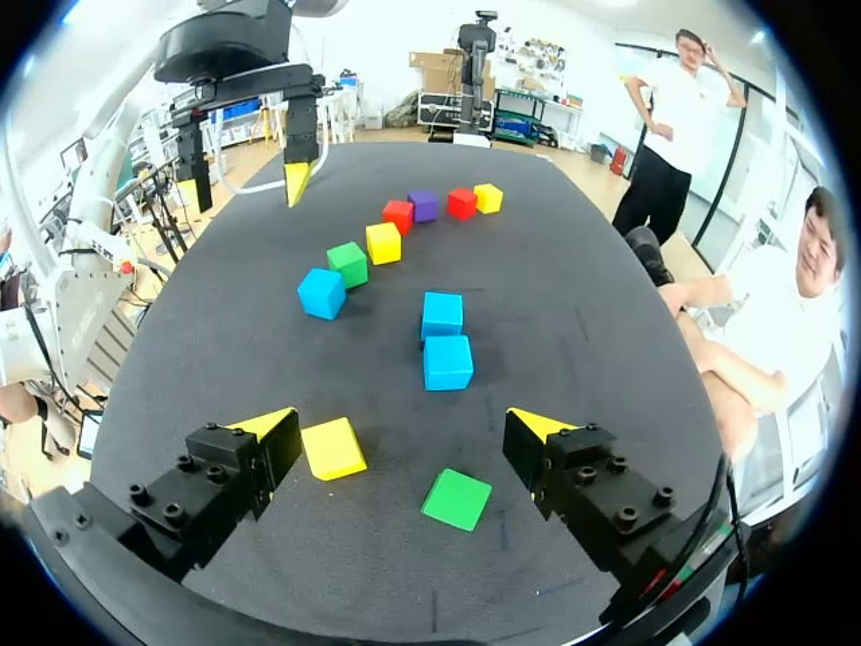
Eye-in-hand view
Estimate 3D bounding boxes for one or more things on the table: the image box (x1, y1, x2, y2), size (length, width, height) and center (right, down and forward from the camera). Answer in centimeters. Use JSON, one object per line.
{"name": "blue cube", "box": [424, 335, 474, 392], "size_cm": [3.2, 2.9, 2.9], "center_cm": [1.1, 3.1, 20.3]}
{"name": "blue cube", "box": [297, 268, 346, 320], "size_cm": [3.3, 3.1, 2.9], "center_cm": [-9.2, -2.3, 23.4]}

